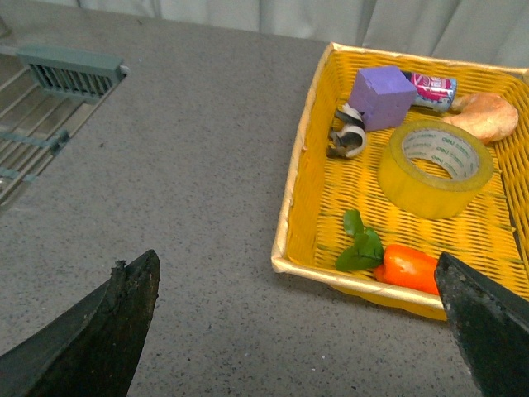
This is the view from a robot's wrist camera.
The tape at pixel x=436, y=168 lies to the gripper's right.
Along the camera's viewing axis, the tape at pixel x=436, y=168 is 41.8 cm out.
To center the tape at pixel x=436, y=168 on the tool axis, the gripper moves 21.0 cm to the right and 10.3 cm down.
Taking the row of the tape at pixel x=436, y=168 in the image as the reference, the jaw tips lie below it.
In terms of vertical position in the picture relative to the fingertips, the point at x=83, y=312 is further down.
